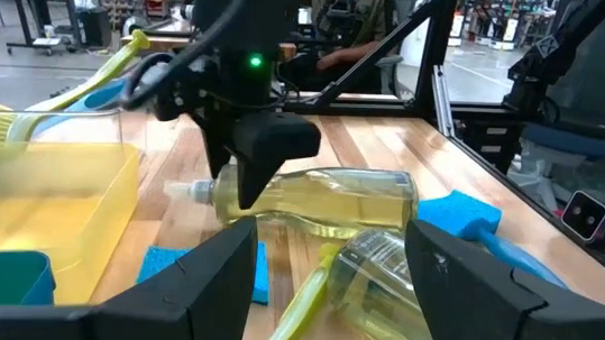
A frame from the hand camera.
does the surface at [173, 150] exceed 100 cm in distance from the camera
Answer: Nope.
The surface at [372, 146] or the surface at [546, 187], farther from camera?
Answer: The surface at [546, 187].
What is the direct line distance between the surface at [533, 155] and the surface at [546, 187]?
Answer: Roughly 19.5 cm.
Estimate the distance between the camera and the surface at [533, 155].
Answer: Roughly 201.2 cm.
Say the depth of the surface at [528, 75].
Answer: Roughly 80.8 cm.
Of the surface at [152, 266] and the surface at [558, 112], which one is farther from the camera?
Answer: The surface at [558, 112].
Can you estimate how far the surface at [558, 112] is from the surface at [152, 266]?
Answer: Roughly 96.0 cm.
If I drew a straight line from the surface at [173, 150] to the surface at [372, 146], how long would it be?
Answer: Roughly 34.3 cm.
